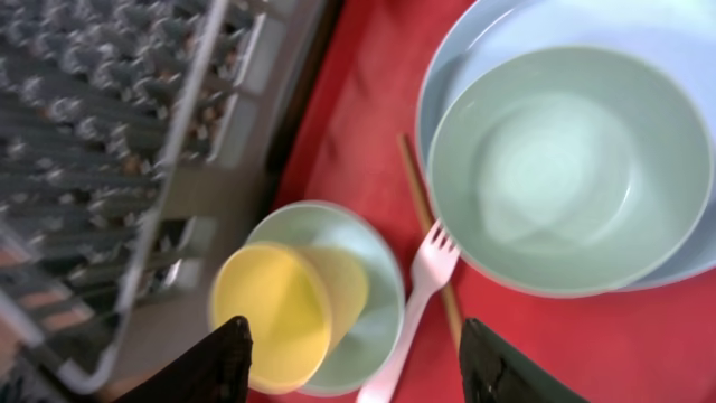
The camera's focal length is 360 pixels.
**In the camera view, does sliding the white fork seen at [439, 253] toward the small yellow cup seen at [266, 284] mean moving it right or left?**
left

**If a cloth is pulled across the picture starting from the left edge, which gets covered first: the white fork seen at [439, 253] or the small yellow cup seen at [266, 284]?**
the small yellow cup

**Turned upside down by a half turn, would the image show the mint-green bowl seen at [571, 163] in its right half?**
no

